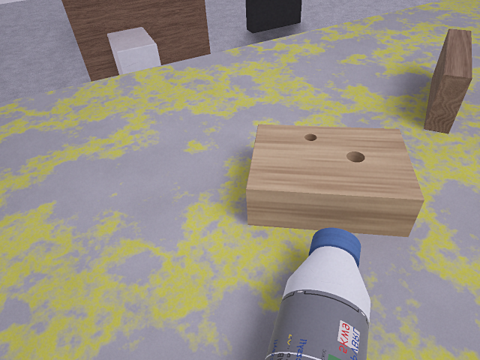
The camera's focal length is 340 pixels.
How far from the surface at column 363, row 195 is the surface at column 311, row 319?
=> 10 cm
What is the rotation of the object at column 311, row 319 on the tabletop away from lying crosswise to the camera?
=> 71 degrees
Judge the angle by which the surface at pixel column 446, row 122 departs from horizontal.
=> 90 degrees
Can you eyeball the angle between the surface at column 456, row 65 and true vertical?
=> 90 degrees
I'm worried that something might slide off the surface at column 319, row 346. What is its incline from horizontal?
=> 2 degrees
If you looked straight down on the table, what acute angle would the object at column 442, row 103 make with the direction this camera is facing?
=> 29 degrees
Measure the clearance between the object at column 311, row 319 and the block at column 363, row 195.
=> 3 cm
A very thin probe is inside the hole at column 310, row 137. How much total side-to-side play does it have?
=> 1 cm
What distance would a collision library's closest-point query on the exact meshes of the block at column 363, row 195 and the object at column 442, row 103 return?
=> 7 cm
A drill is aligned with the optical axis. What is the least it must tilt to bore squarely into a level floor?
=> 48 degrees
